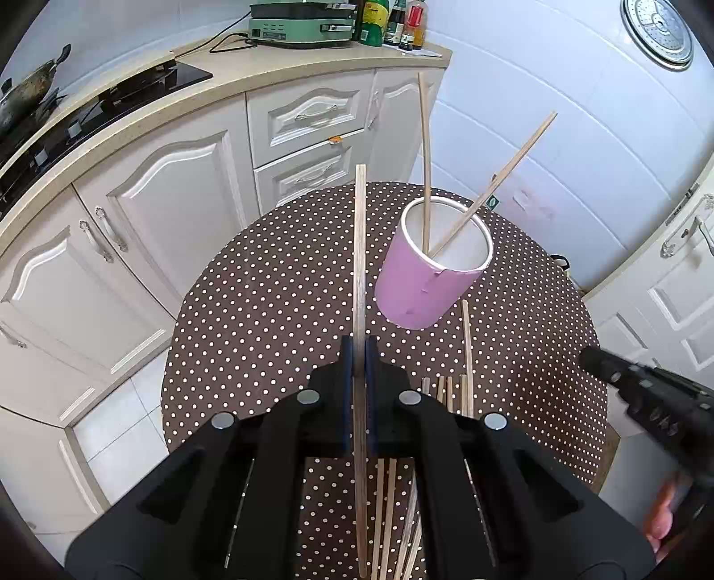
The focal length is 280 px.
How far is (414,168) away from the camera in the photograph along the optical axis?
1221 millimetres

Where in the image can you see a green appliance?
(299, 22)

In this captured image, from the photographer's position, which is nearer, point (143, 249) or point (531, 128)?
point (143, 249)

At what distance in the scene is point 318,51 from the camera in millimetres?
551

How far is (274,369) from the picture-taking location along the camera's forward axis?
234 millimetres

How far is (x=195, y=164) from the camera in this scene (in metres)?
0.48

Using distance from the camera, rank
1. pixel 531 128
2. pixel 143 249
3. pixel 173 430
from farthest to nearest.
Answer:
pixel 531 128 > pixel 143 249 > pixel 173 430

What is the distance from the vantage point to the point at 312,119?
62.6 cm

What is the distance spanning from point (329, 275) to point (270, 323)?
80mm

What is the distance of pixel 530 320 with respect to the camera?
11.82 inches

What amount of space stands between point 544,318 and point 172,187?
0.71m

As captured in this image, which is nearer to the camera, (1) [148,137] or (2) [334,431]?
(2) [334,431]

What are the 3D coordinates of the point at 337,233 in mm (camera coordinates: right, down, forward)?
(-25, -53, 325)

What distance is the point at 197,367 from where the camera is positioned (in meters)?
0.22

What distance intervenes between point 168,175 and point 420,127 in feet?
3.12

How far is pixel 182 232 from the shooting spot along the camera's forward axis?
1.877 feet

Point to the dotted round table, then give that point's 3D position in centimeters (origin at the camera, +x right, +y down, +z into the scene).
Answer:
(267, 312), at (-9.0, 3.3, 26.2)

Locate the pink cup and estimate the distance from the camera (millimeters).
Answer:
[422, 294], 217 millimeters

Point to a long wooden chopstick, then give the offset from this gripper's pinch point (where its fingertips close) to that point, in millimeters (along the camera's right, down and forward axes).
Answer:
(359, 249), offset (0, -49, 4)

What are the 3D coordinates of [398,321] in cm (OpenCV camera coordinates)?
(3.8, 4.1, 26.4)

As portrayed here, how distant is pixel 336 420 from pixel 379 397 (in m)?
0.02
